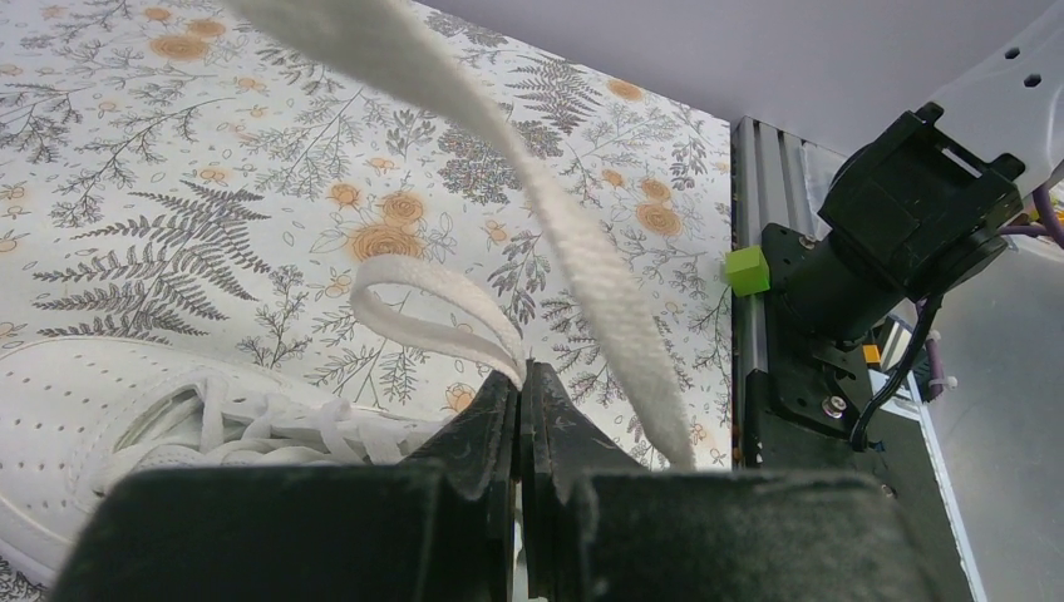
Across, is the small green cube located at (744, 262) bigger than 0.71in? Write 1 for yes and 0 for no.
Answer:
1
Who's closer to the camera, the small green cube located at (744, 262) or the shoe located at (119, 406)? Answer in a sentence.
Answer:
From the camera's viewpoint, the closer of the small green cube located at (744, 262) and the shoe located at (119, 406) is the shoe.
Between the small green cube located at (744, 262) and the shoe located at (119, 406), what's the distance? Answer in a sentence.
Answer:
The shoe located at (119, 406) lies at a distance from the small green cube located at (744, 262) of about 371mm.
